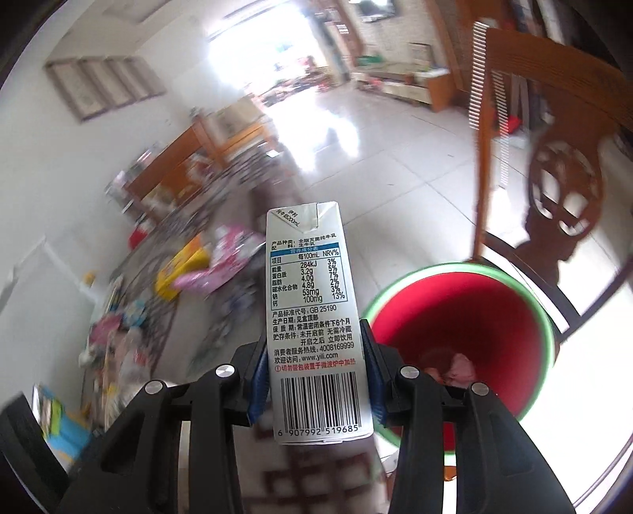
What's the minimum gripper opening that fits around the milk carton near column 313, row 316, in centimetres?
3.7 centimetres
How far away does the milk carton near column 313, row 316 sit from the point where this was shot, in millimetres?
95 millimetres
